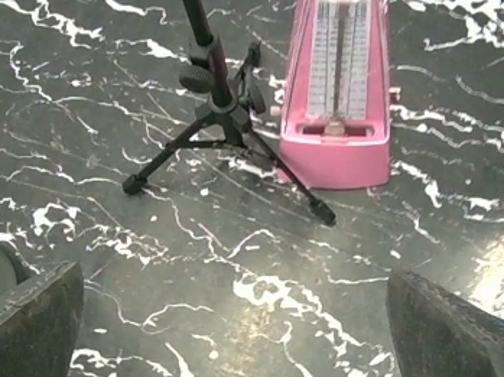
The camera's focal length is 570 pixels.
As a diptych made by cutting this image in two, which panel omits the pink metronome, left or right? Answer in JSON.
=> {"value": "left"}
Which way should the camera pan to push the pink metronome out of the frame as quickly as possible: left or right? Answer in JSON.
=> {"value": "left"}
